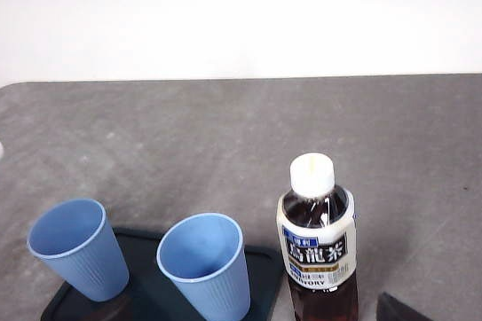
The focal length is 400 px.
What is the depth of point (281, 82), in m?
0.755
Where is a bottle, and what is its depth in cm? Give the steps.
Pixel: (314, 213)
Edge pixels: (281, 248), (355, 245)
Size in pixels = sqrt((355 - 281)^2 + (248 - 245)^2) = 74 px
Actual size ≈ 5.7 cm
Depth = focal length * actual size / size in pixels = 400 * 5.7 / 74 = 30.8 cm
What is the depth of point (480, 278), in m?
0.420
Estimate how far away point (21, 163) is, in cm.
70.9
